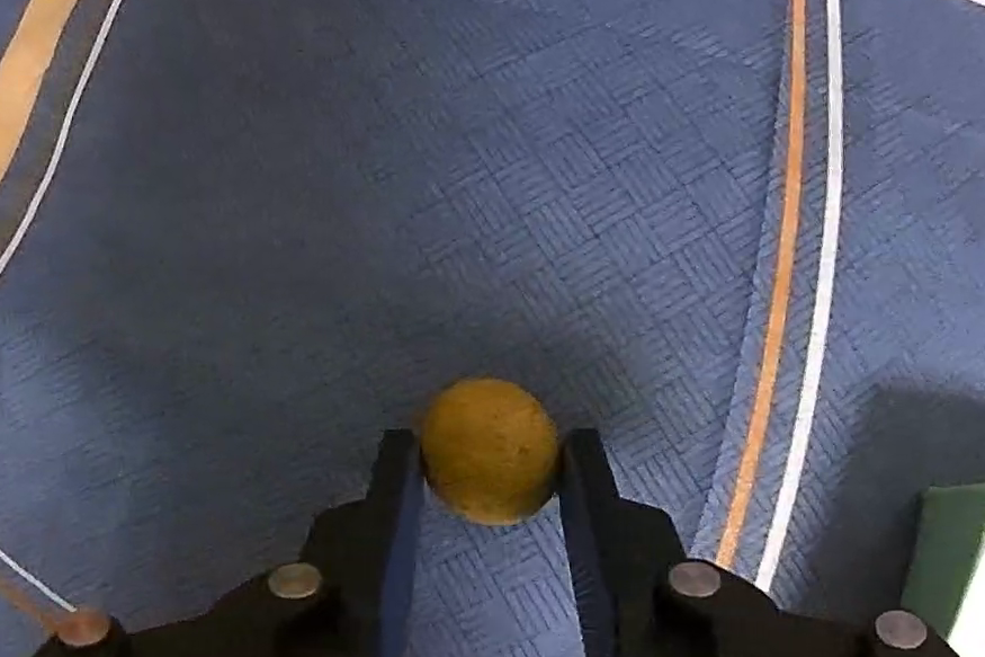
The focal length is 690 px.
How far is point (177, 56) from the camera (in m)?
0.17
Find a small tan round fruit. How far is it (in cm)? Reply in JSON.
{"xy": [490, 450], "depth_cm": 11.4}
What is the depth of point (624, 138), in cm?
14.7
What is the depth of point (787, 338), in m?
0.13
